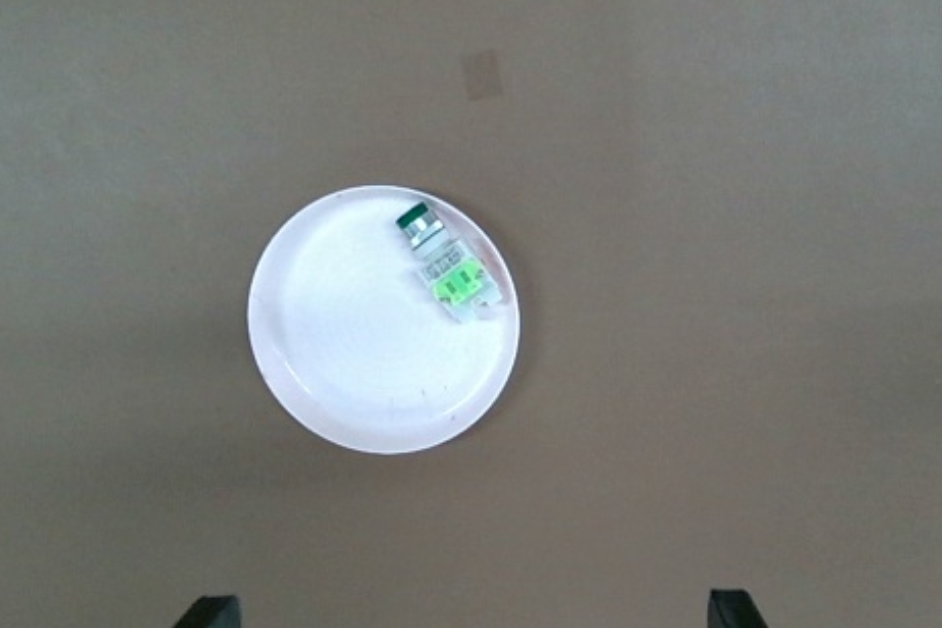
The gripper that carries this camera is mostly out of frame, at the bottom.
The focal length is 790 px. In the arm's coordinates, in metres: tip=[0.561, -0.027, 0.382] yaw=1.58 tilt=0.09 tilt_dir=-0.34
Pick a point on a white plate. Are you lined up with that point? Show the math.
White plate: pixel (363, 357)
Where the gripper would land: (533, 300)
Offset right in the image ≈ -0.121 m
Offset up in the image ≈ -0.039 m
Image right, in the arm's axes = (cos(yaw), sin(yaw)) = (cos(1.58), sin(1.58)) = (-0.009, 1.000)
Image up, in the arm's axes = (-sin(yaw), cos(yaw)) = (-1.000, -0.009)
Move = offset right × image right + offset up × image up = -0.121 × (-0.009, 1.000) + (-0.039) × (-1.000, -0.009) = (0.040, -0.121) m
New position = tip + move = (0.561, -0.027) + (0.040, -0.121) = (0.601, -0.148) m
Distance to move = √(0.040² + (-0.121)²) = 0.127 m
Lined up (within 0.02 m)? 0.127 ≥ 0.02, so no
